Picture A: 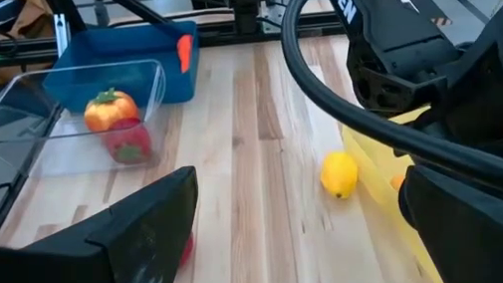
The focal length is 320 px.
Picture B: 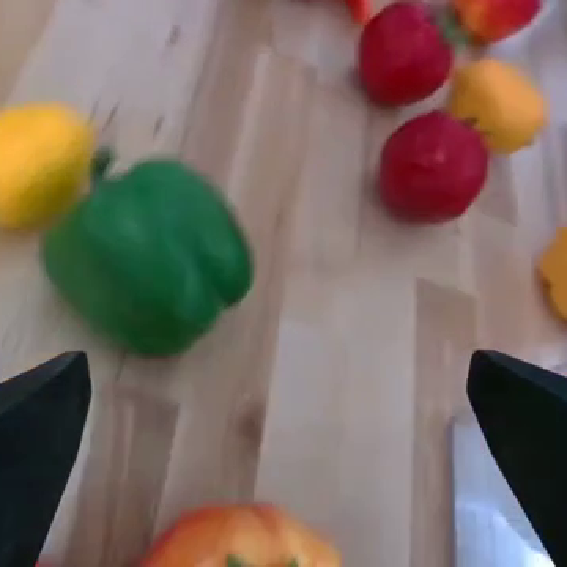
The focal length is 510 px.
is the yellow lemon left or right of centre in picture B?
left

